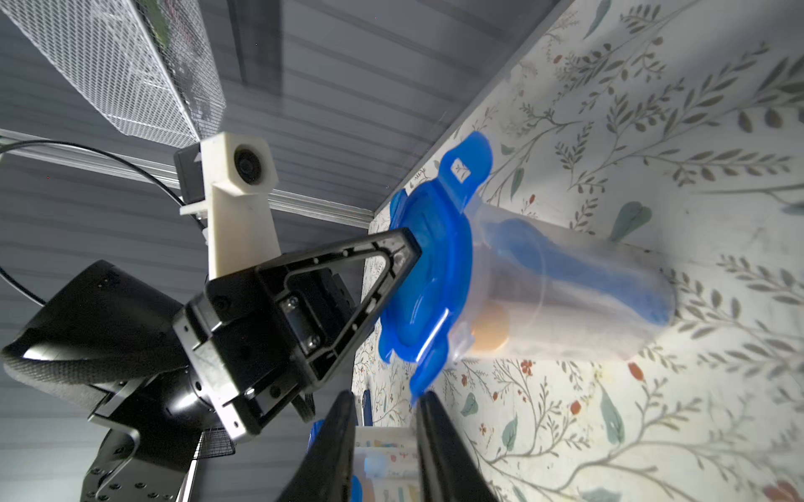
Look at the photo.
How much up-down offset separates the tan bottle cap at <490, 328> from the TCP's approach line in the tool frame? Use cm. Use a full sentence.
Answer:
On the wrist cam picture, the tan bottle cap at <490, 328> is away from where the fingers aim, vertically, by 0.4 cm up.
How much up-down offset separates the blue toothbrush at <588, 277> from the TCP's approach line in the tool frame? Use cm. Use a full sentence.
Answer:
On the wrist cam picture, the blue toothbrush at <588, 277> is away from where the fingers aim, vertically, by 1.3 cm up.
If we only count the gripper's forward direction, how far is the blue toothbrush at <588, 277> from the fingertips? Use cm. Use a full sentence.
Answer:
The axial distance from the jaws to the blue toothbrush at <588, 277> is 5.7 cm.
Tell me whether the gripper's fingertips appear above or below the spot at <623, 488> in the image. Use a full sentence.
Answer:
In the image, the gripper's fingertips are above the spot at <623, 488>.
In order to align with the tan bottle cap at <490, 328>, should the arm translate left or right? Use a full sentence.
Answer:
The side of the gripper that the tan bottle cap at <490, 328> is on is the right.
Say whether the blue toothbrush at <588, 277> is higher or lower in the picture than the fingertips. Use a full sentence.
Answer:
The blue toothbrush at <588, 277> is higher in the picture.
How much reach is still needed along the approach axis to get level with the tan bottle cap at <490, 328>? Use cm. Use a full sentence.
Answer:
Counting only the direction the gripper points, the tan bottle cap at <490, 328> is ahead of the jaw tips by 3.2 cm.
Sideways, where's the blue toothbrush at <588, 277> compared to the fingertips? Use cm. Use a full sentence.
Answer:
The arm's lateral step to align the jaws with the blue toothbrush at <588, 277> is 9.8 cm right.
